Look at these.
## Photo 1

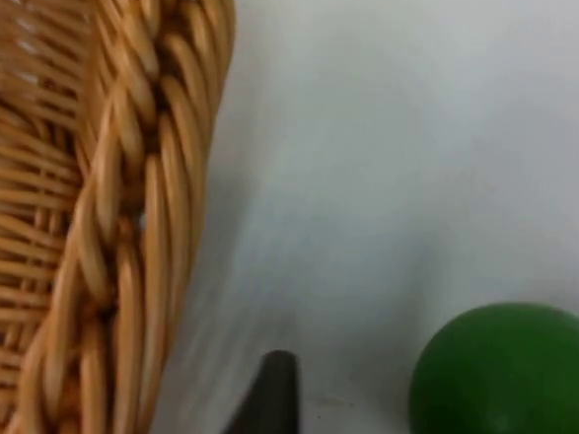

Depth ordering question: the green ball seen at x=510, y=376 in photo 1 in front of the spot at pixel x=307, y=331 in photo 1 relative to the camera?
Yes
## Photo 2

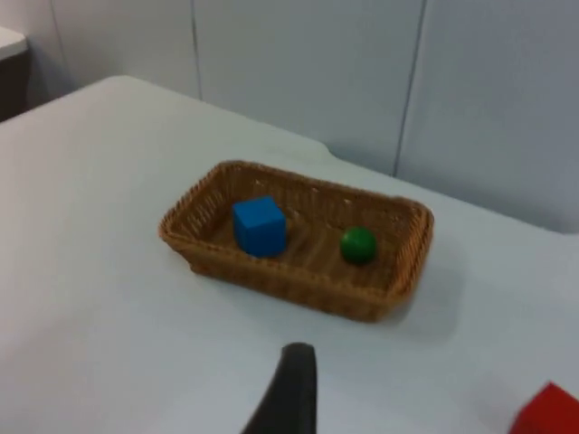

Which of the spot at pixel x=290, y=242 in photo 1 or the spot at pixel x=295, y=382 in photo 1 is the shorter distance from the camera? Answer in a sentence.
Of the spot at pixel x=290, y=242 in photo 1 and the spot at pixel x=295, y=382 in photo 1, the one in front from the camera's view is the spot at pixel x=295, y=382 in photo 1.
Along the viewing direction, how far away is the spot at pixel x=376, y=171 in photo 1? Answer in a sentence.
The spot at pixel x=376, y=171 in photo 1 sits 14.4 centimetres from the camera.
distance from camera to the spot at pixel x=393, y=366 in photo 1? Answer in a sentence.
From the lens, the spot at pixel x=393, y=366 in photo 1 is about 13.2 centimetres away.
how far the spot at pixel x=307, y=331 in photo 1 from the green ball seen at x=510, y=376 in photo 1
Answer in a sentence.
A string stretched from the spot at pixel x=307, y=331 in photo 1 to the green ball seen at x=510, y=376 in photo 1 would measure 5.0 centimetres.
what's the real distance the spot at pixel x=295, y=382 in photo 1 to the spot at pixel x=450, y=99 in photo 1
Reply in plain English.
Straight-line distance, the spot at pixel x=295, y=382 in photo 1 to the spot at pixel x=450, y=99 in photo 1: 8.3 centimetres.
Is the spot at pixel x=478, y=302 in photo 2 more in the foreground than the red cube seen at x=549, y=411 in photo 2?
No
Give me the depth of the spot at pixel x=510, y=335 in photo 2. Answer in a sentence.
The scene depth at the spot at pixel x=510, y=335 in photo 2 is 58.8 centimetres.
